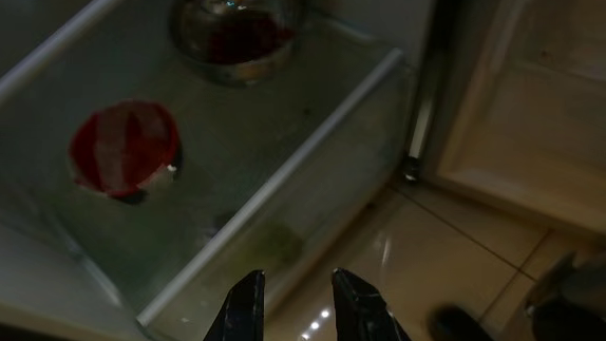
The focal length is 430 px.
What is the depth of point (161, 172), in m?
0.466
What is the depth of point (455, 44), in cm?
50.4
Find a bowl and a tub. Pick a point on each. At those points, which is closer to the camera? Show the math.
Bowl: pixel (238, 27), depth ≈ 54.2 cm
Tub: pixel (122, 150), depth ≈ 49.0 cm
Compare the depths: 49.0 < 54.2
Closer: tub
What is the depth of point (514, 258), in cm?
72.3
